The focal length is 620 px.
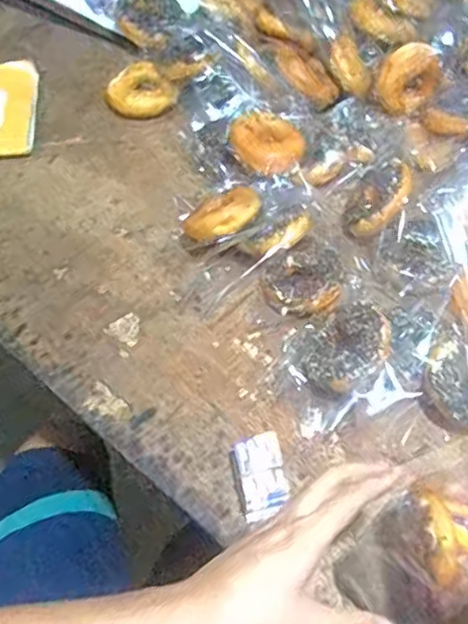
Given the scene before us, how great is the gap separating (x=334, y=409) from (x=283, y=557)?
0.646 ft

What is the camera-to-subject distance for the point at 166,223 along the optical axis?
715 millimetres

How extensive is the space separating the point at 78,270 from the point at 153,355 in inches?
5.55

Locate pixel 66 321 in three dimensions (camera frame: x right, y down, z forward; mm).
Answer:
(-171, 8, 668)

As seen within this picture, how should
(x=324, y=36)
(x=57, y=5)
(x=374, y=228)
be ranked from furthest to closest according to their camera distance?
(x=57, y=5)
(x=324, y=36)
(x=374, y=228)

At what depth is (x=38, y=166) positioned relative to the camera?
0.786 meters

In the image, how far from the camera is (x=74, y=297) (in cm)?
68.5

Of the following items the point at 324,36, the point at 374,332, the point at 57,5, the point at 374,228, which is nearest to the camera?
the point at 374,332

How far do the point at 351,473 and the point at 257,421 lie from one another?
0.513 feet

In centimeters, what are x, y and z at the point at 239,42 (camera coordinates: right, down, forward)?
(0.7, -33.3, 74.9)

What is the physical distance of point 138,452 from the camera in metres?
0.590

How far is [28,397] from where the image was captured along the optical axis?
51.20 inches

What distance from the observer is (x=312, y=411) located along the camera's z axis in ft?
1.909

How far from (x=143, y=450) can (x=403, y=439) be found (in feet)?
0.789

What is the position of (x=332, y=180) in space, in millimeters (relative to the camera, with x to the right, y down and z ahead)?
(118, -156, 718)

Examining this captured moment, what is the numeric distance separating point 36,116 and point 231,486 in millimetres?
533

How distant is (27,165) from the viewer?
0.784 m

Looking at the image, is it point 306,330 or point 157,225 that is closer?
point 306,330

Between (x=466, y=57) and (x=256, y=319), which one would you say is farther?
(x=466, y=57)

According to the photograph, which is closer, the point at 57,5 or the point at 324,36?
the point at 324,36

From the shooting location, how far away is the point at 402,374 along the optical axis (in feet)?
1.891

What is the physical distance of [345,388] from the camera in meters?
0.571

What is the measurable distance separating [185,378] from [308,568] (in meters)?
0.262
